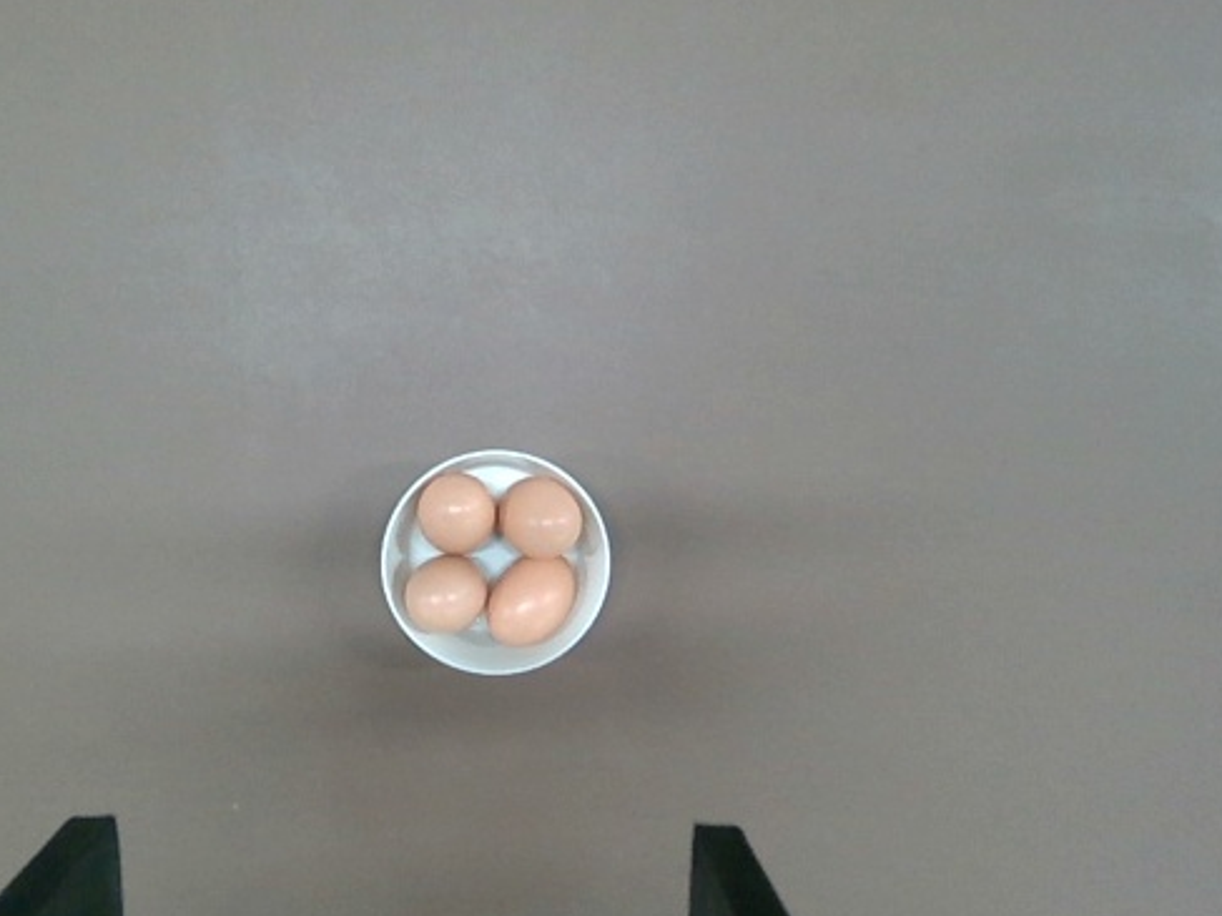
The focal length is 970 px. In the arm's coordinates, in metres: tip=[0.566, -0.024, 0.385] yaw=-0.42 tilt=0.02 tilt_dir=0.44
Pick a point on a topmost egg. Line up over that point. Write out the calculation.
Topmost egg: at (457, 505)
Where the gripper would land: (442, 539)
Error right in the image ≈ 0.008 m
Error up in the image ≈ 0.018 m
Image right, in the arm's axes = (cos(yaw), sin(yaw)) = (cos(-0.42), sin(-0.42)) = (0.913, -0.408)
Image up, in the arm's axes = (-sin(yaw), cos(yaw)) = (0.408, 0.913)
Move = error right × image right + error up × image up = 0.008 × (0.913, -0.408) + 0.018 × (0.408, 0.913) = (0.015, 0.013) m
New position = tip + move = (0.566, -0.024) + (0.015, 0.013) = (0.581, -0.011) m
Distance to move = √(0.015² + 0.013²) = 0.01985 m
Lined up already (within 0.02 m)? 0.01985 < 0.02, so yes
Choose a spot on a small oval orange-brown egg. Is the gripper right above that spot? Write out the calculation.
Small oval orange-brown egg: at (530, 601)
Where the gripper would land: (442, 539)
Error right in the image ≈ 0.046 m
Error up in the image ≈ -0.033 m
Image right, in the arm's axes = (cos(yaw), sin(yaw)) = (cos(-0.42), sin(-0.42)) = (0.913, -0.408)
Image up, in the arm's axes = (-sin(yaw), cos(yaw)) = (0.408, 0.913)
Move = error right × image right + error up × image up = 0.046 × (0.913, -0.408) + (-0.033) × (0.408, 0.913) = (0.029, -0.049) m
New position = tip + move = (0.566, -0.024) + (0.029, -0.049) = (0.595, -0.073) m
Distance to move = √(0.029² + (-0.049)²) = 0.057 m
Lined up (within 0.02 m)? 0.057 ≥ 0.02, so no
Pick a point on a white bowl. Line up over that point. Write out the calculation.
White bowl: at (475, 651)
Where the gripper would land: (442, 539)
Error right in the image ≈ 0.016 m
Error up in the image ≈ -0.063 m
Image right, in the arm's axes = (cos(yaw), sin(yaw)) = (cos(-0.42), sin(-0.42)) = (0.913, -0.408)
Image up, in the arm's axes = (-sin(yaw), cos(yaw)) = (0.408, 0.913)
Move = error right × image right + error up × image up = 0.016 × (0.913, -0.408) + (-0.063) × (0.408, 0.913) = (-0.011, -0.064) m
New position = tip + move = (0.566, -0.024) + (-0.011, -0.064) = (0.555, -0.088) m
Distance to move = √((-0.011)² + (-0.064)²) = 0.065 m
Lined up already (within 0.02 m)? 0.065 ≥ 0.02, so no
